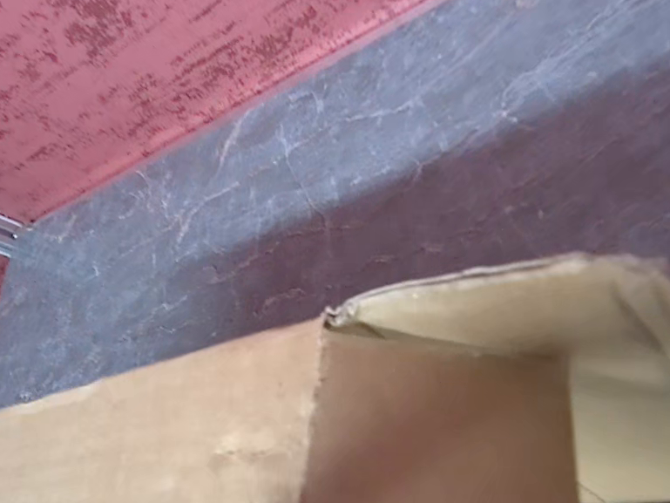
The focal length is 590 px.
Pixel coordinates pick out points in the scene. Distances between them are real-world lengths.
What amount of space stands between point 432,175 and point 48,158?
49.0 centimetres

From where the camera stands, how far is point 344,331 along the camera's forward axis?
0.114 m

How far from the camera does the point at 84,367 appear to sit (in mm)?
520

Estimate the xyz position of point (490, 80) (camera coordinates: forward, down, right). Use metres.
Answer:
(0.325, -0.085, 0.084)

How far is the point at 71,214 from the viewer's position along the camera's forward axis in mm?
657

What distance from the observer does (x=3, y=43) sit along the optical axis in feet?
1.614

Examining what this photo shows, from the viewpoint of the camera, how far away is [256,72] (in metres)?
0.498

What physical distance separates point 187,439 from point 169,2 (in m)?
0.378

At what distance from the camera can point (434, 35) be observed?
0.368m

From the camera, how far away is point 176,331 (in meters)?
0.443

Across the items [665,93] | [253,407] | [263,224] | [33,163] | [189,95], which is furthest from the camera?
[33,163]

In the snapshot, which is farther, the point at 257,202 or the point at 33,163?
the point at 33,163

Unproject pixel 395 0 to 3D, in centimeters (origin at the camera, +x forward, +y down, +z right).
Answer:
(40.3, -15.3, 4.1)

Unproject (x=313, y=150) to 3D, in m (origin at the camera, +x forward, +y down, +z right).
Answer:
(0.409, -0.063, -0.015)

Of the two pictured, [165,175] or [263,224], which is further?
[165,175]

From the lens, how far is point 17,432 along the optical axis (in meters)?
0.195

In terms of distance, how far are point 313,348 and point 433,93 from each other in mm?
266

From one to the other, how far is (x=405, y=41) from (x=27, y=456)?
1.015ft

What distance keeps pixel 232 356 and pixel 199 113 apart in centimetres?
45.6

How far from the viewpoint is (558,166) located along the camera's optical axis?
27.8cm

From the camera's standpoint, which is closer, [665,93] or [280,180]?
[665,93]

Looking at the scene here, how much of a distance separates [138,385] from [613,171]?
0.214m

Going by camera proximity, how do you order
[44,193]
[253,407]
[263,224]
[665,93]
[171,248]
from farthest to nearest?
[44,193] > [171,248] > [263,224] > [665,93] > [253,407]
